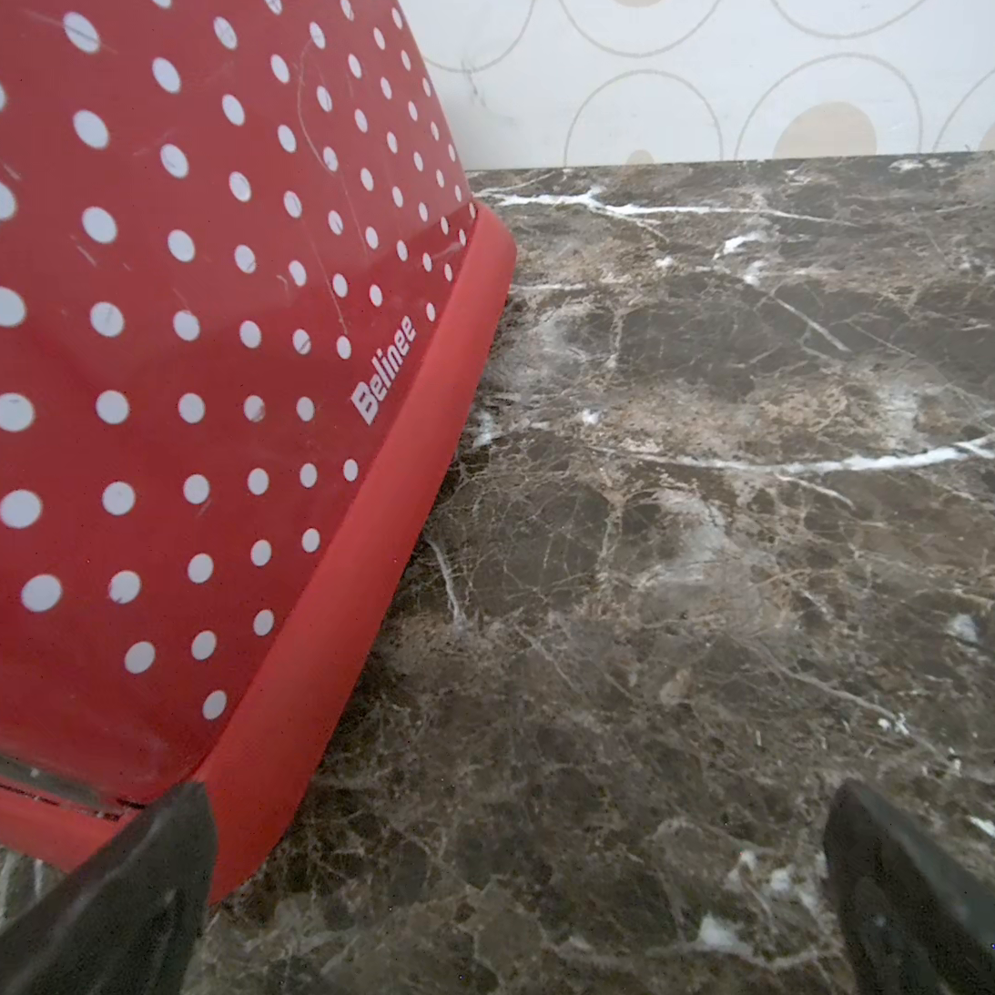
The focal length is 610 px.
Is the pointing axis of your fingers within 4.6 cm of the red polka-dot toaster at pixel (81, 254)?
No.
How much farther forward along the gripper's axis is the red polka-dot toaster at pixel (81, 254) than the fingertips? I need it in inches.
2.3 in.
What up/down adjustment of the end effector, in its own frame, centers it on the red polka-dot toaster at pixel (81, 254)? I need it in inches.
Up 2.7 in.
